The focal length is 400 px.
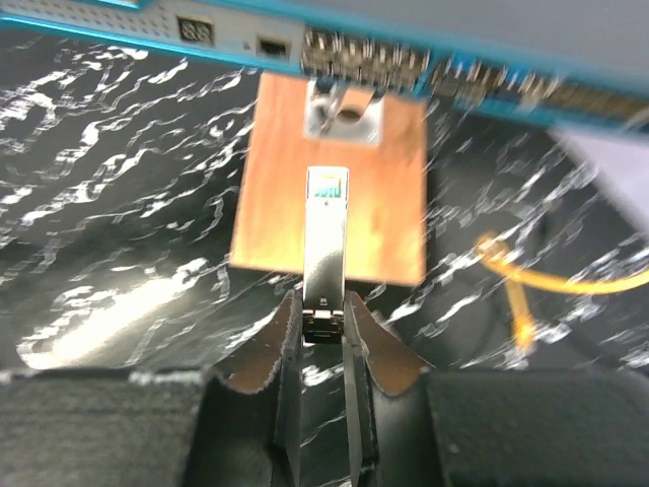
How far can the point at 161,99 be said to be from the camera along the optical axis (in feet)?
1.677

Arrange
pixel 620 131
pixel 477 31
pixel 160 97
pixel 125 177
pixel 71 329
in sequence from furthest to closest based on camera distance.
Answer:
pixel 160 97
pixel 125 177
pixel 71 329
pixel 620 131
pixel 477 31

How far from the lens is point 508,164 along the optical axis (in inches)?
21.31

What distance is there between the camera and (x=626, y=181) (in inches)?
21.75

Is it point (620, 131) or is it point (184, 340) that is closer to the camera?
point (620, 131)

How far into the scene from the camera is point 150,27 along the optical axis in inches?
7.11

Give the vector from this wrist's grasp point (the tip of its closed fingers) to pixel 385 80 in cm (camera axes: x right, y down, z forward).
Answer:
(3.0, -10.2, 4.8)

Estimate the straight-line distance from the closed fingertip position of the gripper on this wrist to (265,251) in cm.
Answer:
31.8

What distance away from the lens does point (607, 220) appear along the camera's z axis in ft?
1.752

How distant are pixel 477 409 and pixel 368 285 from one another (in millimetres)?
443

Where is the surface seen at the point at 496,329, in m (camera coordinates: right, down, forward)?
(0.202, 0.098, 0.476)

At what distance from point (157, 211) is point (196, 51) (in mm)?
314

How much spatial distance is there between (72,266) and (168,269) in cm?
10.6

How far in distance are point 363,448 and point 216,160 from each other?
0.480m

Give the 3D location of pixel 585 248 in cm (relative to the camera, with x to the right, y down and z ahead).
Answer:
(33.9, 0.0, 51.8)

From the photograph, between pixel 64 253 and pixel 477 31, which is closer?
pixel 477 31

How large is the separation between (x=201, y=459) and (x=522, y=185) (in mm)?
579

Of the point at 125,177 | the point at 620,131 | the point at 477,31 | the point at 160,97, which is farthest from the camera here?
the point at 160,97

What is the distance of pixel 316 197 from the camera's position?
0.127 metres

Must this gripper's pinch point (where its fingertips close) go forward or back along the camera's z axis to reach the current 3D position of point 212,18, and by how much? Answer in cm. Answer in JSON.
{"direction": "forward", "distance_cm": 2.6}

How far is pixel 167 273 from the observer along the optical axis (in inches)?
17.79

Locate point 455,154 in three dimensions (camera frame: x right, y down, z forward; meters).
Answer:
(0.172, -0.126, 0.536)

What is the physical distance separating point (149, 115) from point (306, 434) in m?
0.430

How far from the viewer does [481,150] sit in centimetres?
54.3

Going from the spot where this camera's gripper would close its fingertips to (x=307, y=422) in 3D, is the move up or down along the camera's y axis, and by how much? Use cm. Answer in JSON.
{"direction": "down", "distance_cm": 16.8}

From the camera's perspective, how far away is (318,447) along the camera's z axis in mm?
419

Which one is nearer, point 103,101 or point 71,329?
point 71,329
